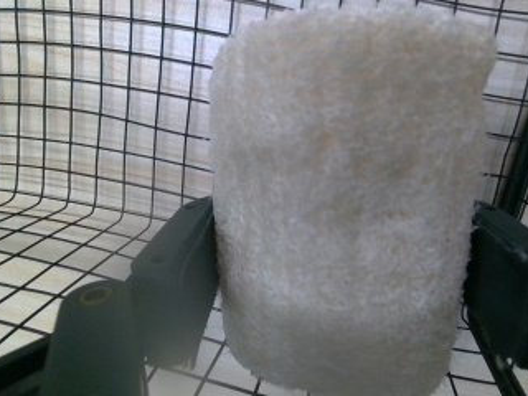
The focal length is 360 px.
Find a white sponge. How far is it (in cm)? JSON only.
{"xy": [347, 198], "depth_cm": 6.1}
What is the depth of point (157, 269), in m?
0.065
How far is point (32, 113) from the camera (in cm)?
15.5
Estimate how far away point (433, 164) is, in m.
0.062
